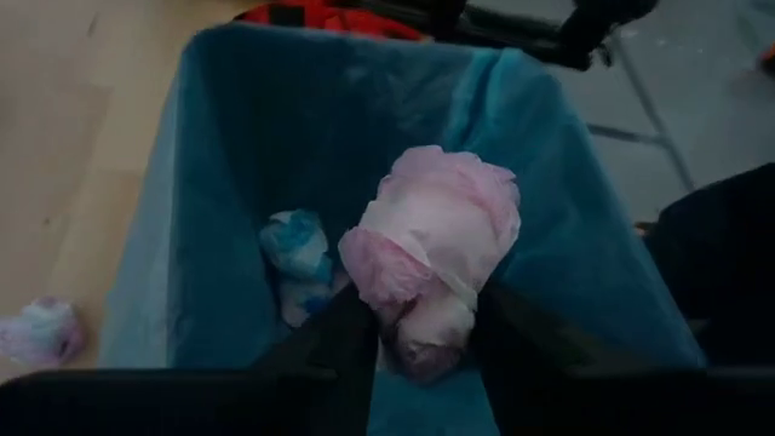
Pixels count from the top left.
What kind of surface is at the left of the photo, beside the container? A light, wood-like surface
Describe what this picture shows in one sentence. A dark gripper holds a crumpled pink and white wad over a bin with a blue liner, with another crumpled wad inside the bin and one more outside it on the left.
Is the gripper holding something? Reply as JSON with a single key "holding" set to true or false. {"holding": true}
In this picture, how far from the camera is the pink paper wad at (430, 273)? 3.5 in
